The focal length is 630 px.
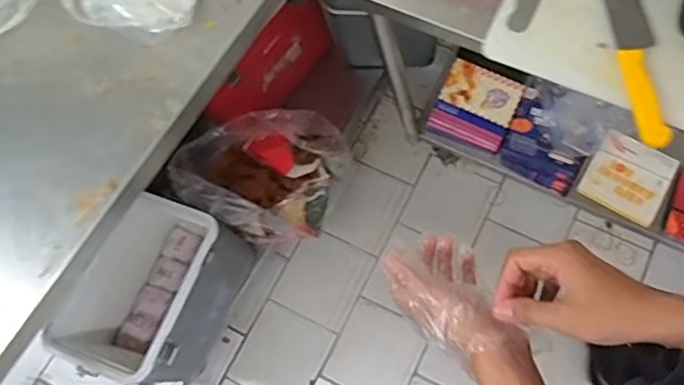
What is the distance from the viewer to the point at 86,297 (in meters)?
1.437

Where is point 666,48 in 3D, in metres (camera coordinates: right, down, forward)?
(0.412, -0.181, 0.727)

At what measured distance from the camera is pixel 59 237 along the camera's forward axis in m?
0.880

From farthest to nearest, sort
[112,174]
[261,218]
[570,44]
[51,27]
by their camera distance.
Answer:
[261,218] > [51,27] > [112,174] > [570,44]

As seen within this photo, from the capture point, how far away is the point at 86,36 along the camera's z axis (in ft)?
3.170

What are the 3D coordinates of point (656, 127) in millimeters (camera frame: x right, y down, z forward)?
(384, -78, 709)

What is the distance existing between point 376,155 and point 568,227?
0.561 m

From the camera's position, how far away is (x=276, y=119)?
1.363m

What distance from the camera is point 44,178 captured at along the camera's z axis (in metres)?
0.915

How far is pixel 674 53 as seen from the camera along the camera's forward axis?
0.723 m

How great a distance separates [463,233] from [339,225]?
0.329 metres

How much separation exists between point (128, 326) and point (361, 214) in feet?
1.937

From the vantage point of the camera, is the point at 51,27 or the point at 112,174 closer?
the point at 112,174

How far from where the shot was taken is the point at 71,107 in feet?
3.111

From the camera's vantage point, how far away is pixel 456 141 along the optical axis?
147.0cm

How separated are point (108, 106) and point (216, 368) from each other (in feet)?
3.020

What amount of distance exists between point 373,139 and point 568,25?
100.8 centimetres

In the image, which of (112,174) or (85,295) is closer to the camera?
(112,174)

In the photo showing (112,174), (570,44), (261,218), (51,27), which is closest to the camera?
(570,44)

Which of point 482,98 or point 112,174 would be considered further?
point 482,98

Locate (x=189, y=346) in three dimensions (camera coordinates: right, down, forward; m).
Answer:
(-0.278, 0.289, 1.320)

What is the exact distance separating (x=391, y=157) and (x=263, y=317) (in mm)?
534

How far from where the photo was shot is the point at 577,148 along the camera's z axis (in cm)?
134.4
